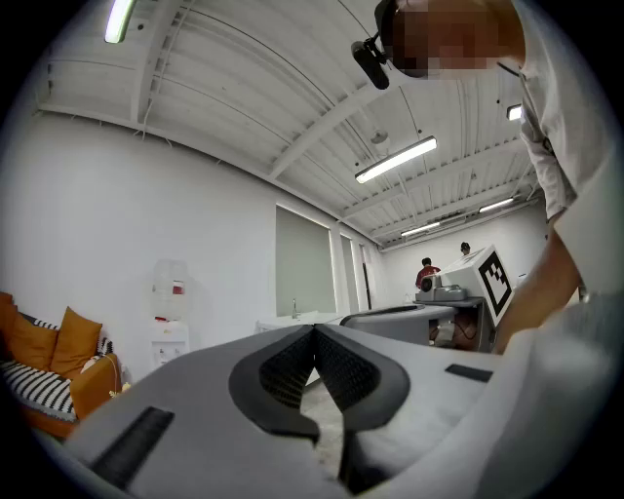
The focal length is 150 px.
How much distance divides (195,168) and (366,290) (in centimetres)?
455.4

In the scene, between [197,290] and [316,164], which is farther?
[316,164]

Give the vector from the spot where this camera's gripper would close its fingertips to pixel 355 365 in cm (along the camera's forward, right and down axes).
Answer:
(-4.8, 1.3, 0.5)

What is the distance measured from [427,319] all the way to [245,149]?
2.369 metres

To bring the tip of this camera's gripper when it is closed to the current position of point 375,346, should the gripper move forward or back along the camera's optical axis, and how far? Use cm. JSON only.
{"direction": "back", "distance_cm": 4.2}

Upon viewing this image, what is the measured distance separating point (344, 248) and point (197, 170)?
133.71 inches

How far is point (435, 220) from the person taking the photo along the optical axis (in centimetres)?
390.0

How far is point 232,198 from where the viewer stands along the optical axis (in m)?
1.676

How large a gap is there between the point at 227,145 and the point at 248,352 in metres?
2.342

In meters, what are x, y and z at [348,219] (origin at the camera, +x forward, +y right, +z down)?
(3.597, 0.893, -0.771)

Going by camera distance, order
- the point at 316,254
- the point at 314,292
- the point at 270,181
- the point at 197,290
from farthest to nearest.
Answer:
the point at 316,254, the point at 314,292, the point at 270,181, the point at 197,290

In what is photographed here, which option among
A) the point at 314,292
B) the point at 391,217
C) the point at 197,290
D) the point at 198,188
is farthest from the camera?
the point at 391,217

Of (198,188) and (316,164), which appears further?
(316,164)

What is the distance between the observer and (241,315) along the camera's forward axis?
1403 mm

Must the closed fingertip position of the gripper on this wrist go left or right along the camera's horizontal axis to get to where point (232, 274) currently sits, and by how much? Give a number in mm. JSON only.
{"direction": "left", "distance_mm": 875}

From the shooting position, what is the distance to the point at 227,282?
4.601 feet

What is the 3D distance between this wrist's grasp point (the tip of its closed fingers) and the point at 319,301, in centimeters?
254.3

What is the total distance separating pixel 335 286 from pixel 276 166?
2436mm

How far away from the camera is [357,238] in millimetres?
4337

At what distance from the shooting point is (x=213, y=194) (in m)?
1.487

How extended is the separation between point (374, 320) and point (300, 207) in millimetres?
2749

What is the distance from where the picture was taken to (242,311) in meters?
1.426

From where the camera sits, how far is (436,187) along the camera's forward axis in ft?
8.569

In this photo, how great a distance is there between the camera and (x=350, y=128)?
1.532 metres

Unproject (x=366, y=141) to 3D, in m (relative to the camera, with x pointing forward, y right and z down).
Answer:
(1.721, 0.742, -1.522)

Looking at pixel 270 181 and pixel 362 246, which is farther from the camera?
pixel 362 246

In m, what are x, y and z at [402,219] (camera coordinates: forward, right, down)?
(3.992, 2.680, -0.924)
